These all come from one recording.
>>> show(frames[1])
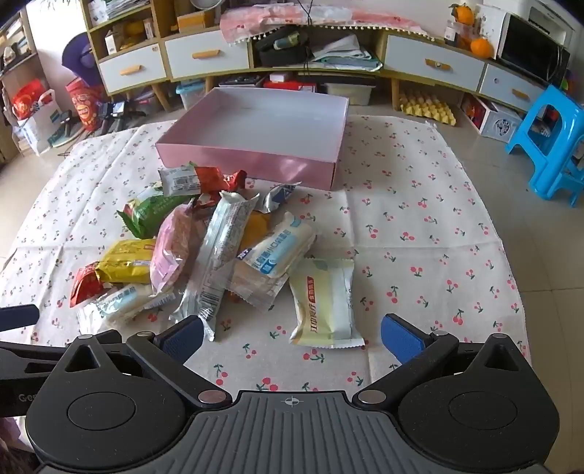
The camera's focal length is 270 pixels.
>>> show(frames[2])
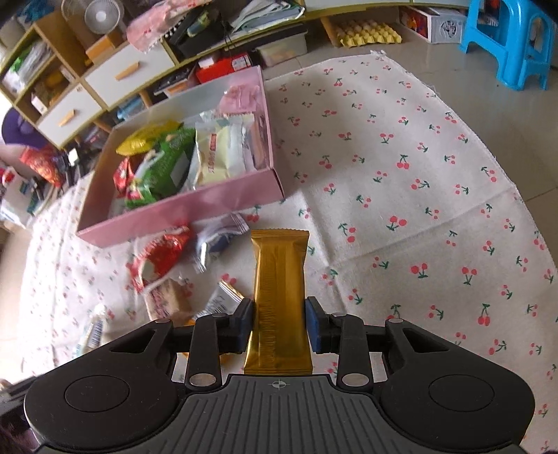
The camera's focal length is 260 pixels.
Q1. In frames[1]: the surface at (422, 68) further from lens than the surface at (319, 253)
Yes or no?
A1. Yes

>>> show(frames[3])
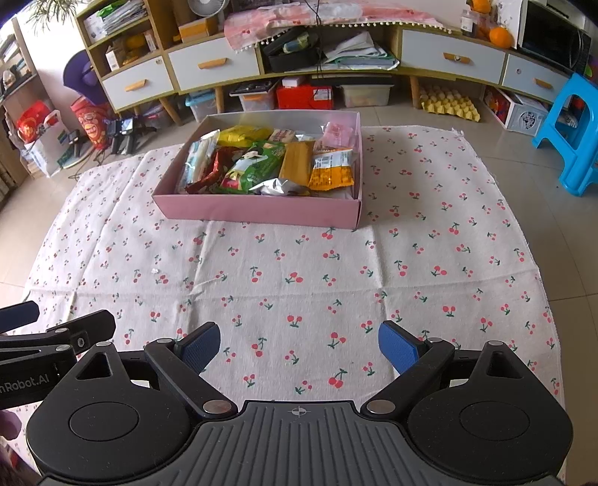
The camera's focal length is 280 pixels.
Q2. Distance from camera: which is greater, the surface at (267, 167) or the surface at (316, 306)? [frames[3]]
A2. It's the surface at (267, 167).

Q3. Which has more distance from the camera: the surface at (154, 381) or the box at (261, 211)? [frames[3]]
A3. The box at (261, 211) sits farther back.

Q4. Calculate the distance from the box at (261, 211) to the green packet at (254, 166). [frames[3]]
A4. Roughly 0.056 metres.

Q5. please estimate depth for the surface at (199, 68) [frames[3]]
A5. About 0.882 metres from the camera.

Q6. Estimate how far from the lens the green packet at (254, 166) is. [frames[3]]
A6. About 0.308 metres from the camera.

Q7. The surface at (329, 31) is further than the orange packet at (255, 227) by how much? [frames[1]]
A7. 0.603 metres farther.

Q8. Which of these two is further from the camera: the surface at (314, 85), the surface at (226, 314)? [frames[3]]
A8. The surface at (314, 85) is farther.

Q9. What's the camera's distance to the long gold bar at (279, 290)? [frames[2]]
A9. Roughly 0.135 metres.

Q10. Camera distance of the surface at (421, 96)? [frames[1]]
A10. It's 1.108 metres away.

